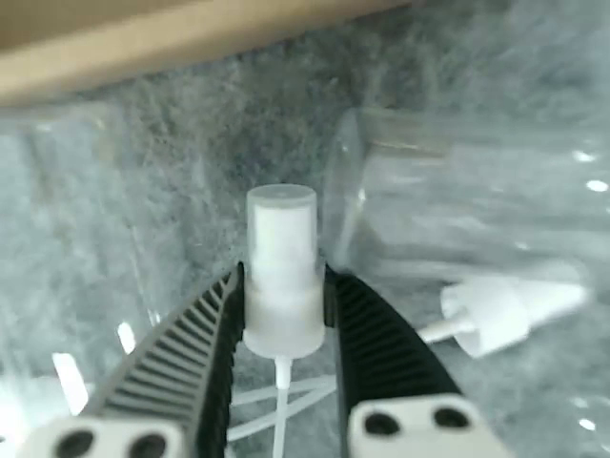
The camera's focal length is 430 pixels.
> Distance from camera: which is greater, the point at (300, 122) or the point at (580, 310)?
The point at (580, 310).
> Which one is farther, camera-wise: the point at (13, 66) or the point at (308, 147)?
The point at (308, 147).
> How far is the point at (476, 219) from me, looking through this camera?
5.5 inches.
